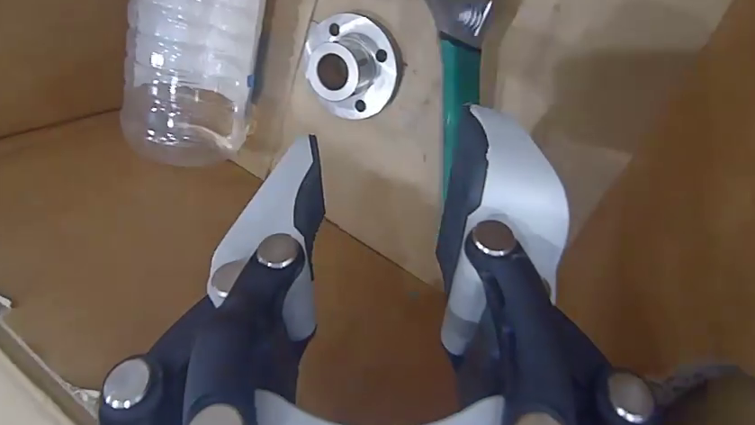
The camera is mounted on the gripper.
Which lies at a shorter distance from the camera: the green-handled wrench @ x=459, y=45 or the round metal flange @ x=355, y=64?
The green-handled wrench is closer to the camera.
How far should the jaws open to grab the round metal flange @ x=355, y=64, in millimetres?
Somewhere near 48 mm.
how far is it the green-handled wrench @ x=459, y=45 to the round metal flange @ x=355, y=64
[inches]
Close to 2.2 in.
